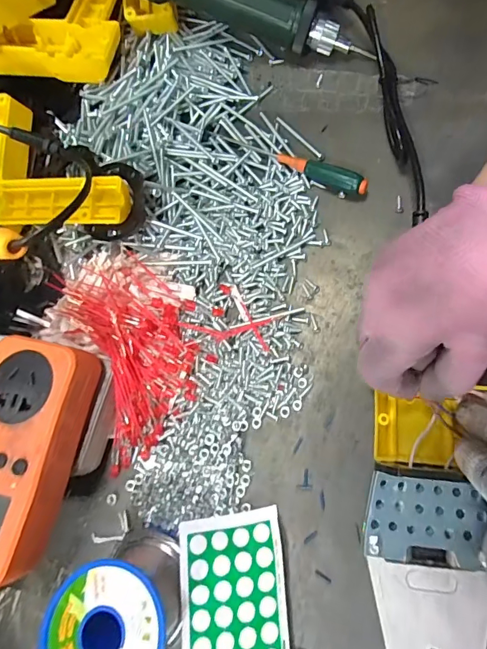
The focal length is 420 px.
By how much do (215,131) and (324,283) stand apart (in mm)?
168

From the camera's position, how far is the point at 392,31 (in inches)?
13.13

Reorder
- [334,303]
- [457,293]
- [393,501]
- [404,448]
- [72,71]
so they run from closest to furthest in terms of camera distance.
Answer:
1. [457,293]
2. [393,501]
3. [404,448]
4. [334,303]
5. [72,71]

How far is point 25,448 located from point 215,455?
0.113 meters

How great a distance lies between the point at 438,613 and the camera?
0.777ft

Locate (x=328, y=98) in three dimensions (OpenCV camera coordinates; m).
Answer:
(0.074, -0.197, 0.336)

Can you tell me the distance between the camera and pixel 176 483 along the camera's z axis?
305 millimetres

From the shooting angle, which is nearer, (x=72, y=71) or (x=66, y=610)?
(x=66, y=610)

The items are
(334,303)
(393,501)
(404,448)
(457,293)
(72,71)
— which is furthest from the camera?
(72,71)

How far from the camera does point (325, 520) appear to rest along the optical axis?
28.7 cm

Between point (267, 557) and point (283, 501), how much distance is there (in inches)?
1.27

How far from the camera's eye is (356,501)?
28.6cm

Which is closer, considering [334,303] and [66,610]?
[66,610]

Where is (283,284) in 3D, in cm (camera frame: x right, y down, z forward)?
(3.1, -3.2, 31.8)

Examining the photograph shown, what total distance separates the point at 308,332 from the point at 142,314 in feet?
0.392

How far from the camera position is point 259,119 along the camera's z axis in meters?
0.346

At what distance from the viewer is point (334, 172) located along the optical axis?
1.002 ft

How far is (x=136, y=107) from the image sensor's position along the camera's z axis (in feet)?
1.140

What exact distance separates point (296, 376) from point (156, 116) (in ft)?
0.808

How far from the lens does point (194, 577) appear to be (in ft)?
0.900

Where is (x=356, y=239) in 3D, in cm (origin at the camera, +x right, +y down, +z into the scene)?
(8.9, -6.8, 31.3)

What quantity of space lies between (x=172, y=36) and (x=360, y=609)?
48.1 cm
